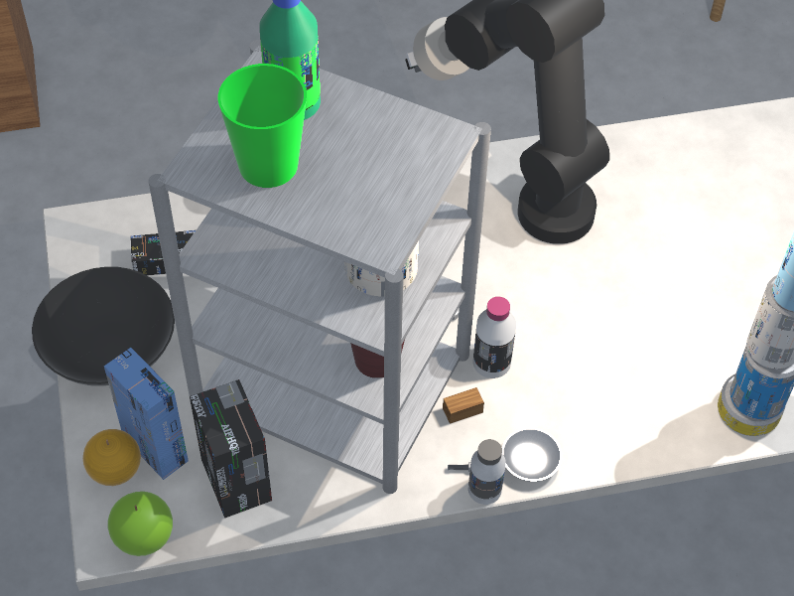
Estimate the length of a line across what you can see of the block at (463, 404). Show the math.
True size ~ 5.3 cm
Opposite edges: (443, 411), (481, 399)
Size in pixels = sqrt((481 - 443)**2 + (411 - 399)**2) = 40 px
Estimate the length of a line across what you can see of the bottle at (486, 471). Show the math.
True size ~ 4.1 cm
Opposite edges: (470, 469), (503, 474)
Size in pixels = sqrt((503 - 470)**2 + (474 - 469)**2) = 33 px
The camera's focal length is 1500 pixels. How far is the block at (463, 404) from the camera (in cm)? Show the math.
Depth = focal length * true size / size in pixels = 1500 * 5.3 / 40 = 198.8 cm
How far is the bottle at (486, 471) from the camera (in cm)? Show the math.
Depth = focal length * true size / size in pixels = 1500 * 4.1 / 33 = 186.4 cm
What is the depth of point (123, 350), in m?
2.052
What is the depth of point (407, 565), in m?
2.808
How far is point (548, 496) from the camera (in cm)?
193.9
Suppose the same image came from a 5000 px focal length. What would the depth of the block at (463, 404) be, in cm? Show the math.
Depth = focal length * true size / size in pixels = 5000 * 5.3 / 40 = 662.5 cm
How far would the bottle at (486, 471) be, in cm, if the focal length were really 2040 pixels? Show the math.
Depth = focal length * true size / size in pixels = 2040 * 4.1 / 33 = 253.5 cm
